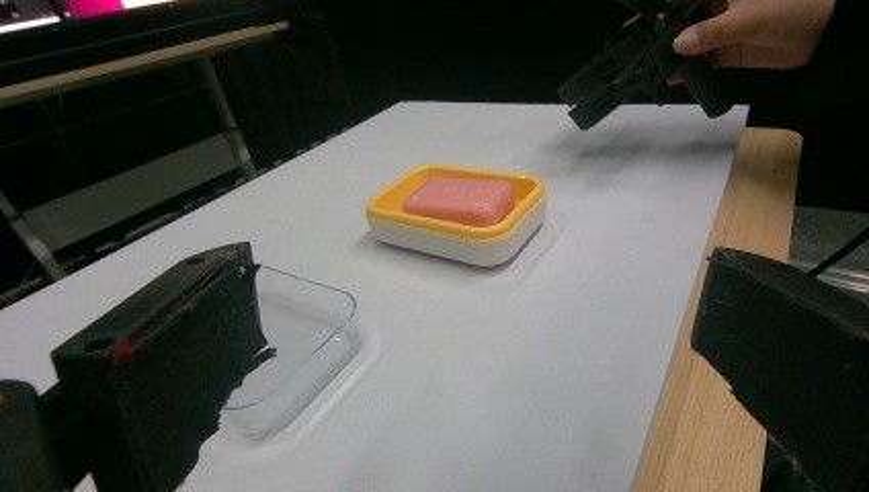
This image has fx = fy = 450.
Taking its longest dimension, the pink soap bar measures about 8.2 cm.
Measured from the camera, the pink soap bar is 33.0 cm away.
